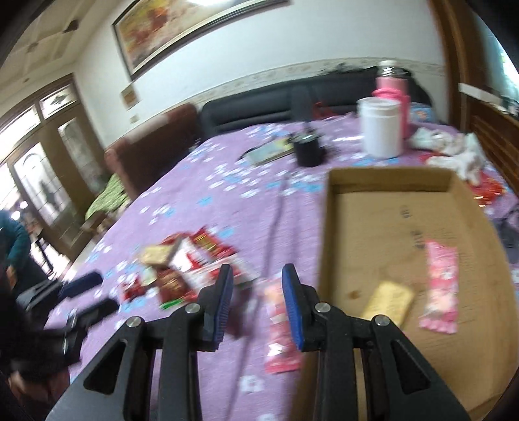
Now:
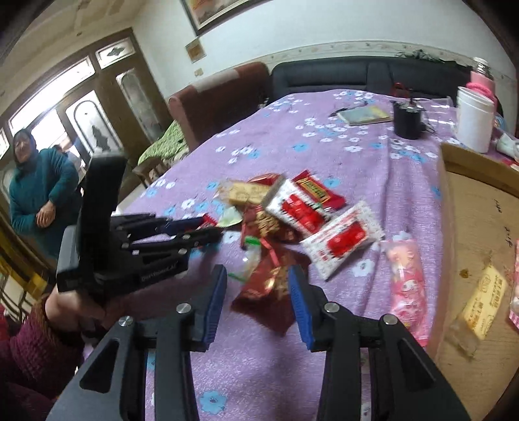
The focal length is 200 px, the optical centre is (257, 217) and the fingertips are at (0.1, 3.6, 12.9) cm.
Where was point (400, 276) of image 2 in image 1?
[272, 311]
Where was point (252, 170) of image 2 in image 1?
[167, 230]
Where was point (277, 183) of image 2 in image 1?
[177, 243]
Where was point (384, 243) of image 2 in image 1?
[265, 282]
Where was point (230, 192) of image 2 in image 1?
[144, 256]
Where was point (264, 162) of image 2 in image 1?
[177, 220]
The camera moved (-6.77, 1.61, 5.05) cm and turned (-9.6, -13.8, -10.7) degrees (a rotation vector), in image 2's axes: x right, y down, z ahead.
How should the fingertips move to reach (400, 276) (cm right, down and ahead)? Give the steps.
Same point in image 1: (272, 311)
Lens distortion: too large to triangulate
Estimated depth ≈ 11.5 cm
Right of the camera ≈ 10.5 cm
Down from the camera ≈ 4.4 cm
Offset = (right, down, depth) - fingertips = (10.5, 4.4, 11.5) - (0.1, 3.6, 12.9) = (10.4, 0.8, -1.4) cm
Between the fingers? no
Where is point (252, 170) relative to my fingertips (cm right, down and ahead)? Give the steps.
Same point in image 1: (167, 230)
Lens distortion: too large to triangulate
Estimated depth ≈ 31.4 cm
Right of the camera = (x - centre x) × depth / focal length = (252 - 257) × 31.4 / 200 = -0.8 cm
Down from the camera = (y - centre y) × depth / focal length = (170 - 217) × 31.4 / 200 = -7.4 cm
Offset = (right, down, depth) - fingertips = (-0.8, -7.4, 31.4) - (0.1, 3.6, 12.9) = (-0.9, -11.0, 18.5) cm
Between the fingers? no
